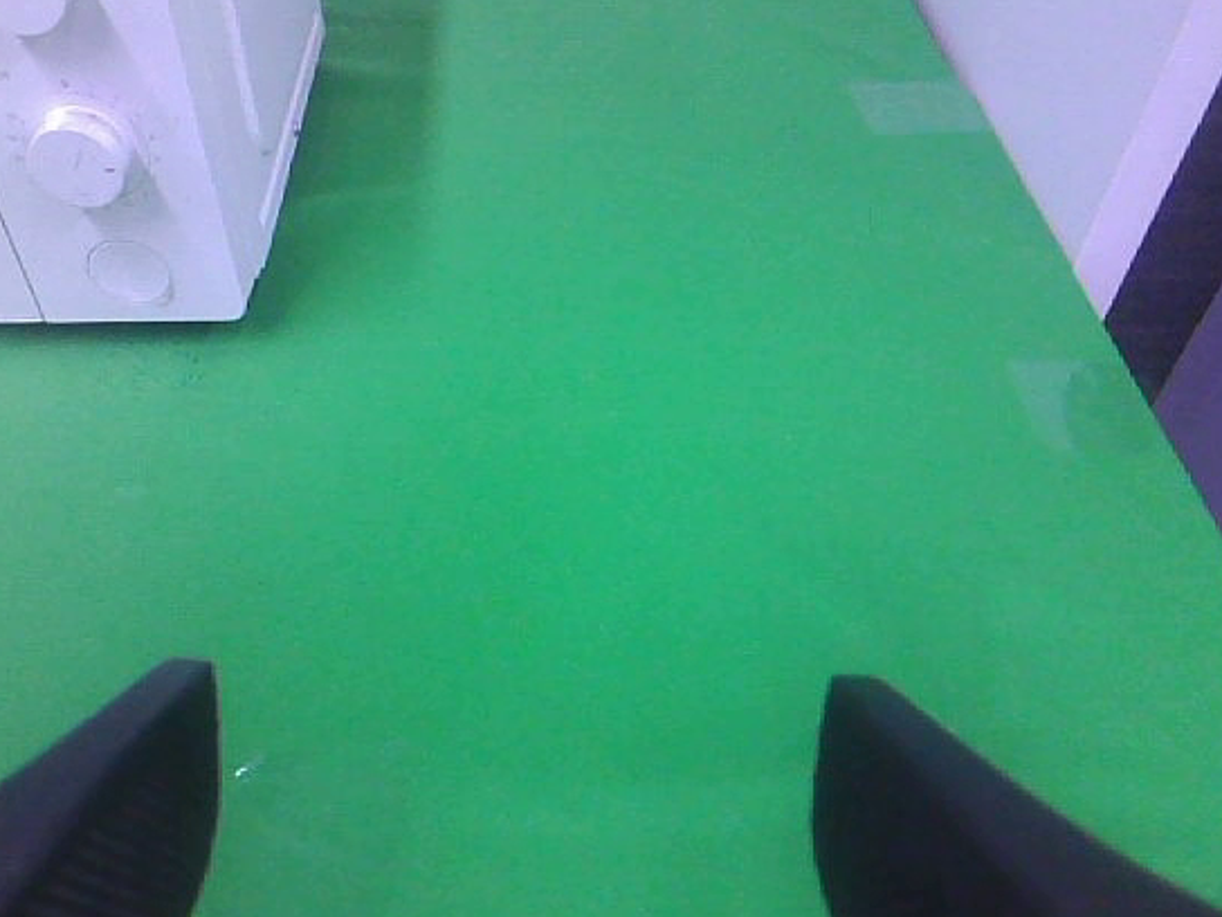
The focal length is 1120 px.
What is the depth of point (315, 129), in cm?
65.4
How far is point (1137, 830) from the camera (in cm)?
37.6
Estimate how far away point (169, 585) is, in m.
0.441
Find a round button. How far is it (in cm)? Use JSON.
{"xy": [131, 270], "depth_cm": 49.4}
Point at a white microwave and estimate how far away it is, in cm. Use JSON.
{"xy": [57, 135], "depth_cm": 43.0}
